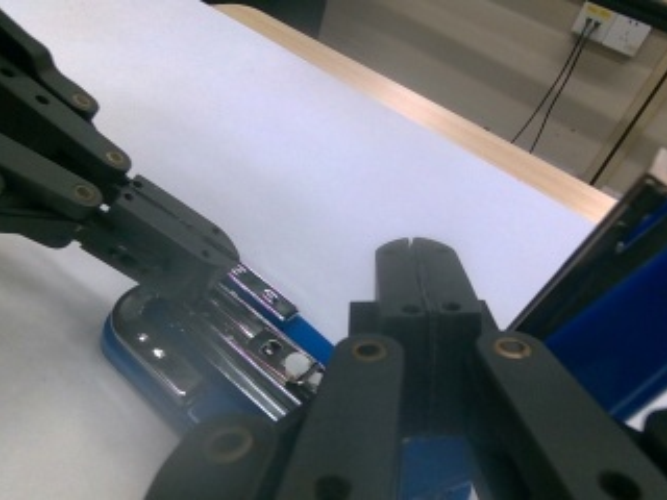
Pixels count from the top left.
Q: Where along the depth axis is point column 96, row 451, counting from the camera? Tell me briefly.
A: Point column 96, row 451 has a depth from the camera of 14.0 cm.
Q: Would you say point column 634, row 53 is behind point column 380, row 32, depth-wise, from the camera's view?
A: No.
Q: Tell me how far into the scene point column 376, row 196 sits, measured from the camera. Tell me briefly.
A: In this image, the depth of point column 376, row 196 is roughly 26.3 cm.
